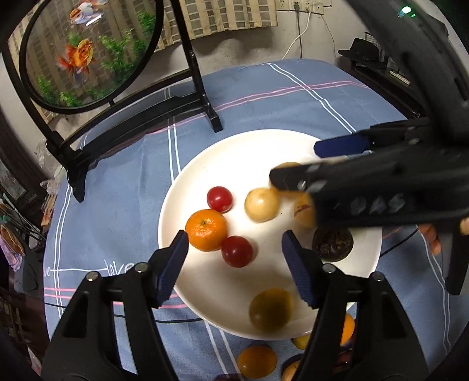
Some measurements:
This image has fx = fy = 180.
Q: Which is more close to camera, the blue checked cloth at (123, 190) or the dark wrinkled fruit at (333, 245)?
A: The dark wrinkled fruit is nearer.
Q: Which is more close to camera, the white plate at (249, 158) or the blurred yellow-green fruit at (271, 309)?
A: The blurred yellow-green fruit is nearer.
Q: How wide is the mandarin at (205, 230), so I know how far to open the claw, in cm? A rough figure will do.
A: 4cm, roughly.
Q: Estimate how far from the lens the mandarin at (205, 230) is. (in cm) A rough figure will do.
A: It's roughly 17cm from the lens.
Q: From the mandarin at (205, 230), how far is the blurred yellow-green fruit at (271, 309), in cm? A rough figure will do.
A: It comes to 10cm.
